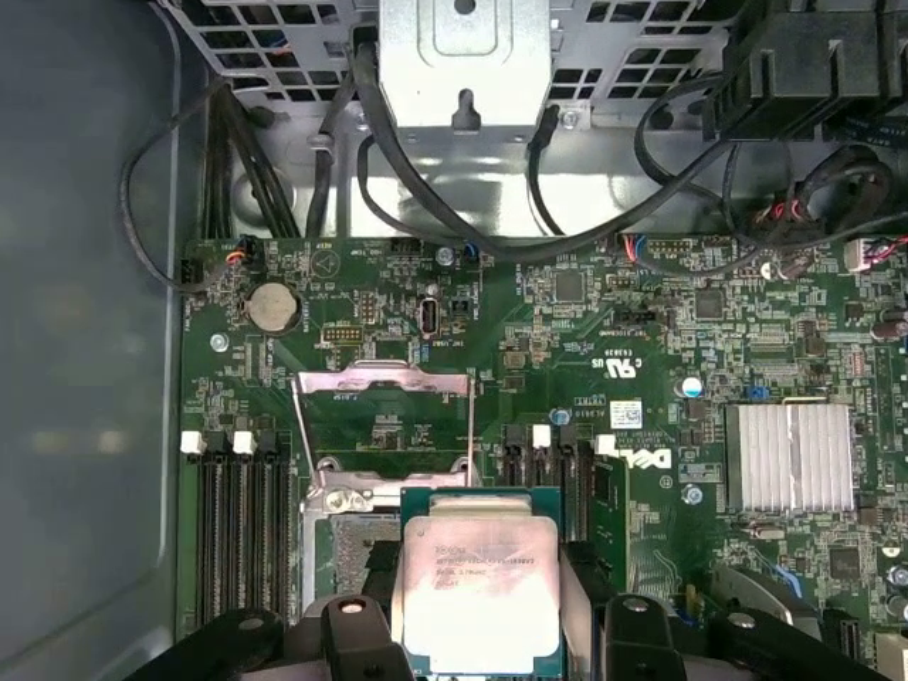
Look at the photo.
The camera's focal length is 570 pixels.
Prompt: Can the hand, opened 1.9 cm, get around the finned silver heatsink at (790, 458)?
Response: No.

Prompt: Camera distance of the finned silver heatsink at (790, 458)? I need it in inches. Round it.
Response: Around 9 in.

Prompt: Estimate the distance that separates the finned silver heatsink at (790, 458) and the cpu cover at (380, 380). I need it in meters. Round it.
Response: About 0.16 m apart.

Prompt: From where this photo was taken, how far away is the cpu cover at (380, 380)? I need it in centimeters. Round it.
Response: Approximately 23 cm.

